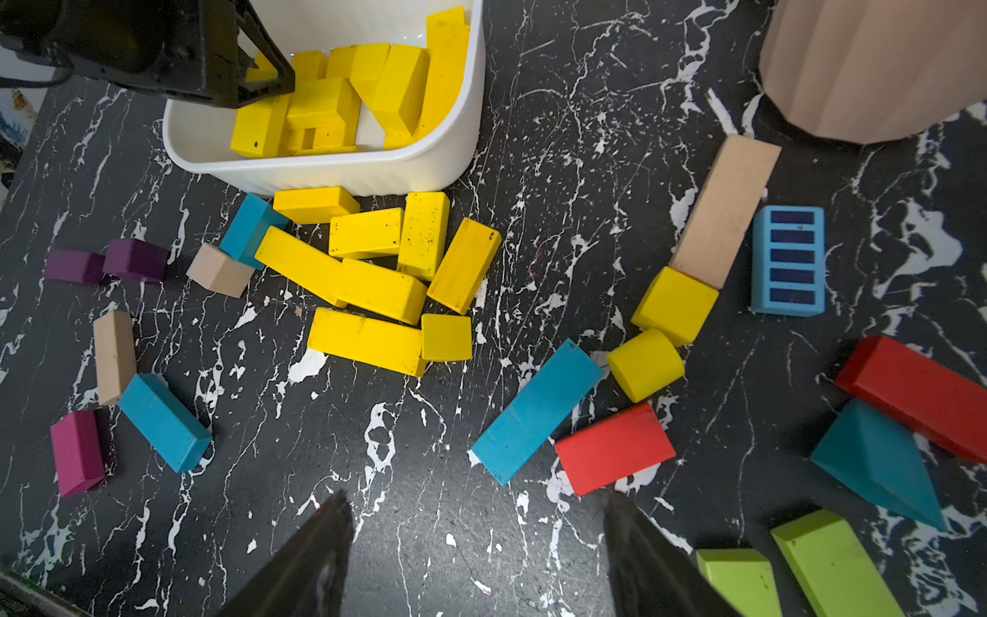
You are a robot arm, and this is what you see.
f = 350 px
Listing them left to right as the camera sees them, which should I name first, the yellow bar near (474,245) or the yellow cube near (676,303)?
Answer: the yellow bar
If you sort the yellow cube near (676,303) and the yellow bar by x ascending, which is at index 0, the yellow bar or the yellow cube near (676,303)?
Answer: the yellow bar
